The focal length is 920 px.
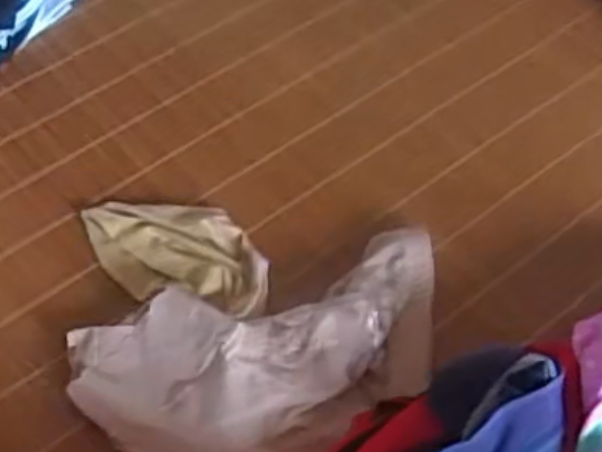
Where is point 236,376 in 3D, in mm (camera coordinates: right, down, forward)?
(-56, 125, 756)

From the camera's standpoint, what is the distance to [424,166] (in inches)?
38.64

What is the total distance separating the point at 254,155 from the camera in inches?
37.36

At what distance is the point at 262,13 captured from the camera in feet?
3.563

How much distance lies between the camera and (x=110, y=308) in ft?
2.699

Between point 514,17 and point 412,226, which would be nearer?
point 412,226

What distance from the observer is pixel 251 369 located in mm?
762

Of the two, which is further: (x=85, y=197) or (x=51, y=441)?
(x=85, y=197)

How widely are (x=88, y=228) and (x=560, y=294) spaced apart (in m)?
0.444

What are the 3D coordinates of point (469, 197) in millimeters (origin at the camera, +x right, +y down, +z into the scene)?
(160, -27, 937)

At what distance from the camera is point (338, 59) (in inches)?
41.18

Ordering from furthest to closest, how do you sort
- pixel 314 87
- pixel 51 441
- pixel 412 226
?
pixel 314 87 → pixel 412 226 → pixel 51 441

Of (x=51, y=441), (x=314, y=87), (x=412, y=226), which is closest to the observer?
(x=51, y=441)

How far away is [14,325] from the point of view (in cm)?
80.0

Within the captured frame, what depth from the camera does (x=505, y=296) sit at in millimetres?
879

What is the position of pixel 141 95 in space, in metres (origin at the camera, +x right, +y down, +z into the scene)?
(-0.176, -0.141, 0.986)

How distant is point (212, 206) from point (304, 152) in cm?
11.6

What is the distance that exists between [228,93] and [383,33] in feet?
0.705

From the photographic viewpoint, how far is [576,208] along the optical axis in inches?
37.19

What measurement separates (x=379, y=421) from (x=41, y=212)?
1.245 ft

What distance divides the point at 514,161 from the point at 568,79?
14.4 centimetres

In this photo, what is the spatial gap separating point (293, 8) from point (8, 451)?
623 mm

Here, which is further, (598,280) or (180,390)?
(598,280)
